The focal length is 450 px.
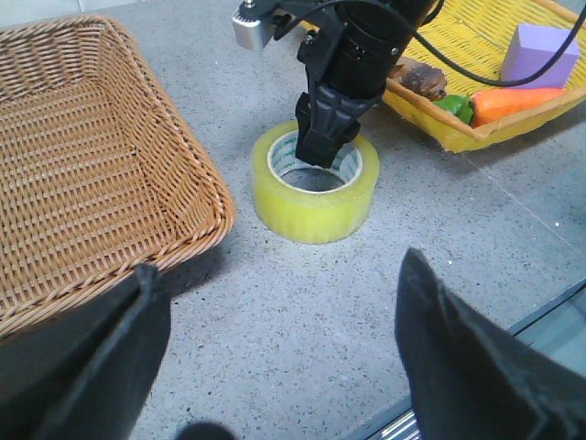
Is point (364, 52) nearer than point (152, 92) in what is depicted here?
Yes

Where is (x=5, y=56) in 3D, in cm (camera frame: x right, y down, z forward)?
(-29.1, -14.5, 45.7)

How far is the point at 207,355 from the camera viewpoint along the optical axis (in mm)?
316

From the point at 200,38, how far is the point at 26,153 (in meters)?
0.28

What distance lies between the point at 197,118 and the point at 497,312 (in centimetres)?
34.7

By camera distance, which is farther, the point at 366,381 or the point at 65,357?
the point at 366,381

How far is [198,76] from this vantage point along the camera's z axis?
0.55 metres

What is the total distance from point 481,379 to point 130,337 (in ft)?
0.21

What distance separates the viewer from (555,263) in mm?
383

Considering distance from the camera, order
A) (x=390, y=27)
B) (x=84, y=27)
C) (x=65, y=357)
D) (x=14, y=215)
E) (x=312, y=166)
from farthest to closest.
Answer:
(x=84, y=27) > (x=312, y=166) > (x=14, y=215) > (x=390, y=27) > (x=65, y=357)

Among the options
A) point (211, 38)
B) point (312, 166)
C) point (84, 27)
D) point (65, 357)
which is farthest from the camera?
point (211, 38)

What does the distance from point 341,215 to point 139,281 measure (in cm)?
28.0

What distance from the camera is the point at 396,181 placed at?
441 millimetres

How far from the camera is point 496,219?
1.358 ft

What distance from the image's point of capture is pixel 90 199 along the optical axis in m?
0.39

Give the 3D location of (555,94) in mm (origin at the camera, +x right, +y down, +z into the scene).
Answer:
(273, -109, 473)

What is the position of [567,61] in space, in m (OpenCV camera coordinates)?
(0.288, -0.145, 0.477)

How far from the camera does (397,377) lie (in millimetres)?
312

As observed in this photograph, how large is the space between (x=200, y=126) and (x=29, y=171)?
0.17 m

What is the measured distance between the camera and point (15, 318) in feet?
0.84

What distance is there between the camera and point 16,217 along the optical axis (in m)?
0.37

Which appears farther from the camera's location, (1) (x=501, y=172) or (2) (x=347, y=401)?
(1) (x=501, y=172)

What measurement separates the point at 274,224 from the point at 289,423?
0.15m
